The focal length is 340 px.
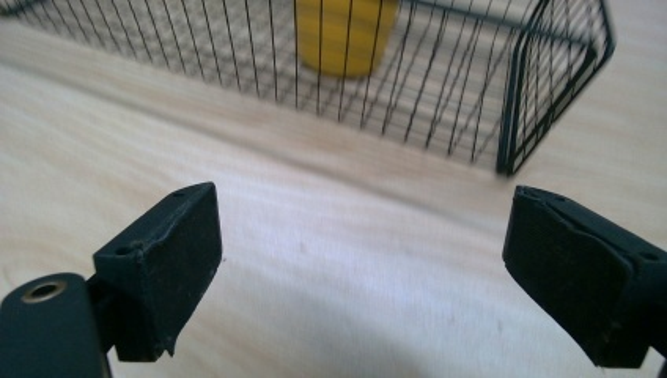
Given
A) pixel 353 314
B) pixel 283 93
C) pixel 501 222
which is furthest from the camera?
pixel 283 93

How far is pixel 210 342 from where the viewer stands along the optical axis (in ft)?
0.425

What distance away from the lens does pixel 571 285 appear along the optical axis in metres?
0.069

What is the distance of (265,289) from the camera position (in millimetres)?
143

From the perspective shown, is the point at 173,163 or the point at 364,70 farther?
the point at 364,70

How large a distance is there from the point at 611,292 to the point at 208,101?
0.207m

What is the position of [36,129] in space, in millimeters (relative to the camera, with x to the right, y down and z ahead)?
(-165, -33, 189)

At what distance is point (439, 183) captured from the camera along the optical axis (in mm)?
180

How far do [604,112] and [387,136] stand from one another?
151 mm

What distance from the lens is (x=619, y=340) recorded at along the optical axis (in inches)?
2.42

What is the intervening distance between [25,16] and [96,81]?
0.106 metres

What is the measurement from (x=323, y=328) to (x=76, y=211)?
127 millimetres

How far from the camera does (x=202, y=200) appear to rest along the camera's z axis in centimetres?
7.4

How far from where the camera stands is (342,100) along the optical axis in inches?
8.35

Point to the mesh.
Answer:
(343, 35)

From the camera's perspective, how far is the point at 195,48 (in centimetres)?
23.7

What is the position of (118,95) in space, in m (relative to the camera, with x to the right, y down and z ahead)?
(-0.132, -0.057, 0.209)

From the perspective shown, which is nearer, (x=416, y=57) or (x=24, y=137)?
(x=24, y=137)
